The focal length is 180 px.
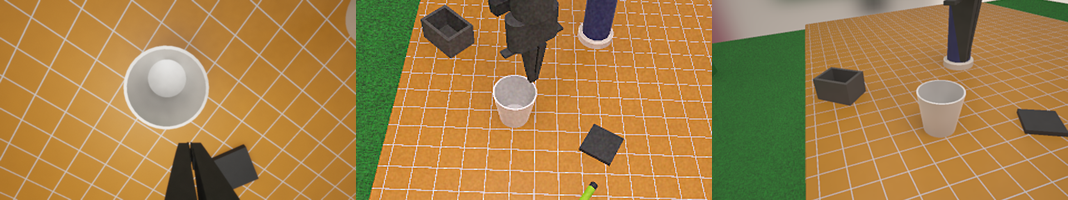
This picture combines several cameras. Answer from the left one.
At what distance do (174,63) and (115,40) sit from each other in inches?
3.54

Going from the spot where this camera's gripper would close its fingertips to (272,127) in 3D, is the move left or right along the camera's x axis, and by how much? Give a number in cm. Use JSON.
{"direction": "right", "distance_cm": 15.4}

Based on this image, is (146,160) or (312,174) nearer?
(146,160)

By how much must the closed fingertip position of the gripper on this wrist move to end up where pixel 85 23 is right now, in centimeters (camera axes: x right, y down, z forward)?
(-13.8, -14.3, 10.6)

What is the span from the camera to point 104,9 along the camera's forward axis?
0.797 feet

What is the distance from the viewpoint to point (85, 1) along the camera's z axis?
23.9 centimetres

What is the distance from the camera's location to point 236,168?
310 mm

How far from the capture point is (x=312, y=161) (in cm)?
32.6

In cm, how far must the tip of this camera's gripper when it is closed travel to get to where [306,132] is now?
27.5

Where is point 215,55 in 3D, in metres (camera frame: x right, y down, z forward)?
(0.057, -0.068, 0.267)

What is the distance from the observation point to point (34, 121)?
0.278 metres

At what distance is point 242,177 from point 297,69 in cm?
20.5

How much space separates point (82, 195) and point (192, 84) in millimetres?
284

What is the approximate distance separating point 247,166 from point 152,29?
0.276 metres

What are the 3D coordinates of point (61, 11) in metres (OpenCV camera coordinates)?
(-0.158, -0.120, 0.241)

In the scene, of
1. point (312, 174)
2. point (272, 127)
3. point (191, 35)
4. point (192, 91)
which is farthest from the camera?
point (312, 174)

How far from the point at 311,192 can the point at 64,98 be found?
18.80 inches

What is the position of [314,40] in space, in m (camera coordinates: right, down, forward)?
(0.207, -0.090, 0.270)

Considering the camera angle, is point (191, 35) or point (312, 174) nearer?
point (191, 35)

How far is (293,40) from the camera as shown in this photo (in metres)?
0.268

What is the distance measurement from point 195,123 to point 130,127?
108 mm

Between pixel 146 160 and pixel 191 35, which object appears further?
pixel 146 160

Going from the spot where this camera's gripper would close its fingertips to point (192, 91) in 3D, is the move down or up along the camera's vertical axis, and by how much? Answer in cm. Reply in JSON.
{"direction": "up", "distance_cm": 4.9}

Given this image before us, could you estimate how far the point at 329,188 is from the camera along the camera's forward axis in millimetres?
345

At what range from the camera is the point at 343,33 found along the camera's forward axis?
26.9 centimetres

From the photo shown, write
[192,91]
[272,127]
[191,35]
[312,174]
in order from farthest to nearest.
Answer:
[312,174] > [272,127] > [191,35] > [192,91]

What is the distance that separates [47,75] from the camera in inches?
10.29
